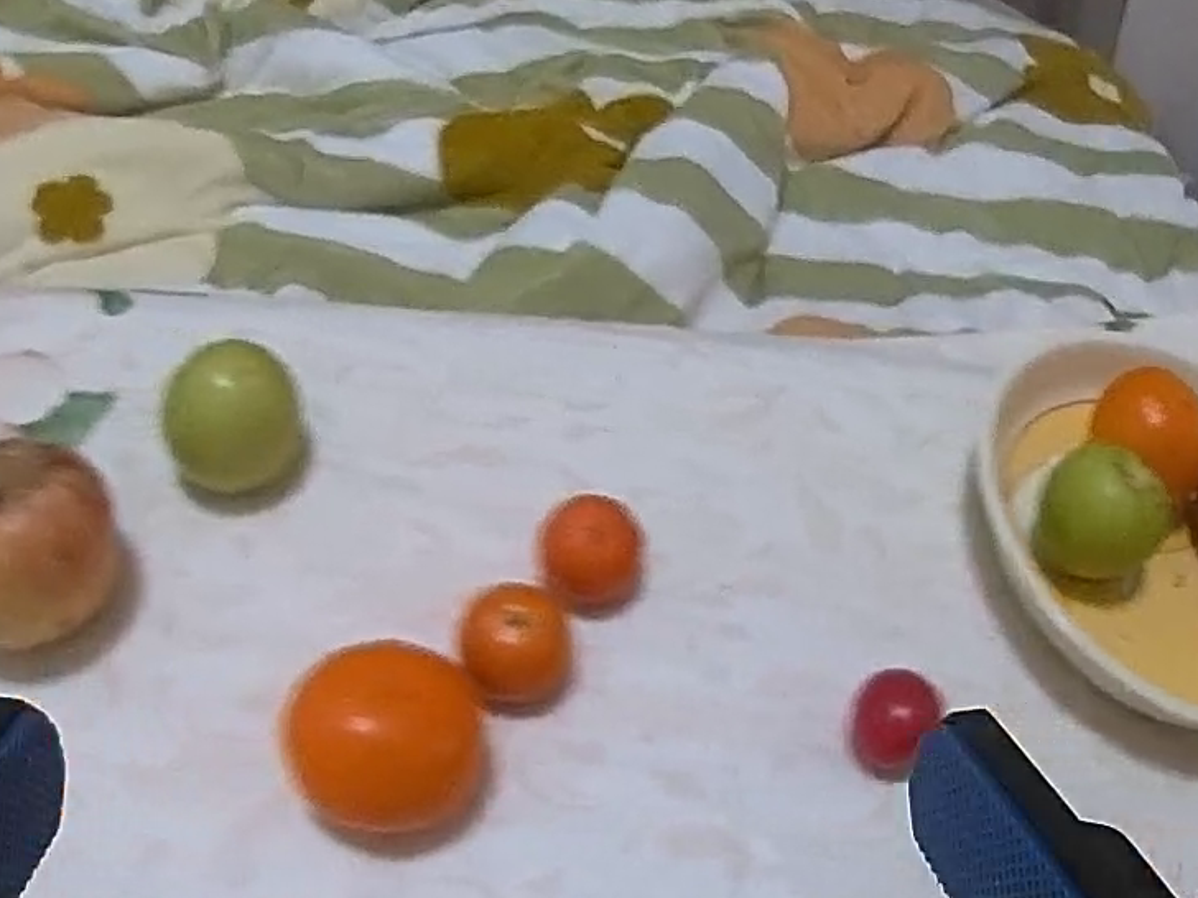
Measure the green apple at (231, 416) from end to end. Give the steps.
Physical size ≈ 5.5 cm
Endpoints: (213, 342), (250, 492)
Apparent size = √((250 − 213)² + (492 − 342)²) = 154 px
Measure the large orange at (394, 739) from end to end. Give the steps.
Physical size ≈ 5.6 cm
Endpoints: (282, 739), (482, 739)
Apparent size = 482 − 282 = 200 px
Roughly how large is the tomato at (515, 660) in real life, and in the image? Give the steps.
Physical size ≈ 3.8 cm
Endpoints: (515, 583), (515, 706)
Apparent size = 706 − 583 = 123 px
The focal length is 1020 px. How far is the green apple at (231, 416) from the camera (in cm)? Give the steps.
Depth = focal length × physical size ÷ apparent size = 1020 × 5.5 ÷ 154 = 36.4 cm
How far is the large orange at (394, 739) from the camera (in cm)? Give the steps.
Depth = focal length × physical size ÷ apparent size = 1020 × 5.6 ÷ 200 = 28.6 cm
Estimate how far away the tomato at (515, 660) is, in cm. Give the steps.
Depth = focal length × physical size ÷ apparent size = 1020 × 3.8 ÷ 123 = 31.5 cm
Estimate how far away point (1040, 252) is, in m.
0.79
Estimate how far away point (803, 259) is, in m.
0.79
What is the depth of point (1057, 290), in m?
0.72
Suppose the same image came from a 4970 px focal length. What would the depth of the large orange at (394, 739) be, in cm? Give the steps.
Depth = focal length × physical size ÷ apparent size = 4970 × 5.6 ÷ 200 = 139.2 cm
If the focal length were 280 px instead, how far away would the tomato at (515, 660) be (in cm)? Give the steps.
Depth = focal length × physical size ÷ apparent size = 280 × 3.8 ÷ 123 = 8.7 cm
